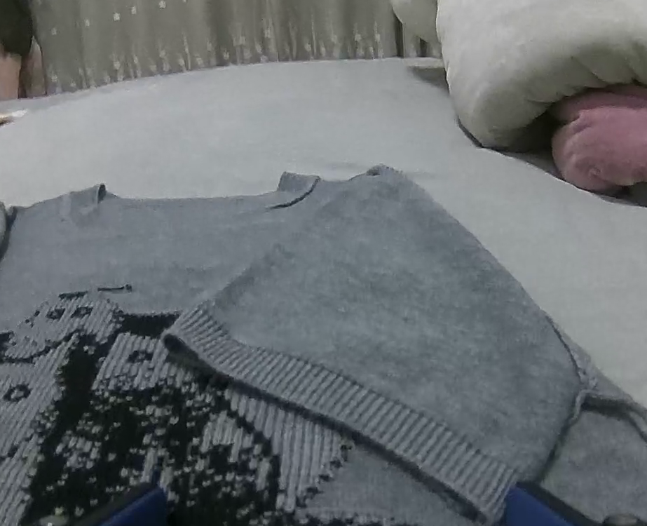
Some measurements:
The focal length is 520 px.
Query: What's the z-distance of the surface at (582, 491) from the camera?
A: 6cm
B: 13cm
Result: B
Query: What's the z-distance of the surface at (6, 285) from the camera?
A: 12cm
B: 27cm
C: 60cm
D: 132cm
Result: B
Query: What's the z-distance of the surface at (634, 14) from the camera?
A: 33cm
B: 18cm
C: 61cm
Result: A
Query: What's the z-distance of the surface at (248, 8) from the camera?
A: 45cm
B: 97cm
C: 210cm
D: 454cm
Result: C
